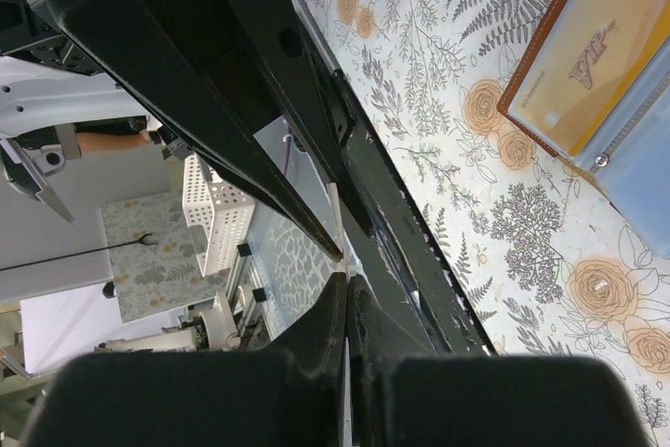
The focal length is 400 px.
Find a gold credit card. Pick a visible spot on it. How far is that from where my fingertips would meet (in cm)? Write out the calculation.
Where the fingertips would meet: at (349, 277), depth ≈ 14.9 cm
Gold credit card: at (609, 33), depth ≈ 20.8 cm
Ahead = object depth - fingertip depth = 20.8 - 14.9 = 5.9 cm
Right of the fingertips ≈ 13.6 cm
Down from the fingertips ≈ -12.0 cm
Total distance = sqrt(ahead^2 + right^2 + down^2) = sqrt(5.9^2 + 13.6^2 + (-12.0)^2) = 19.1 cm
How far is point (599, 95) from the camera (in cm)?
21.8
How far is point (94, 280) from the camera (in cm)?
206.6
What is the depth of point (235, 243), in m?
0.879
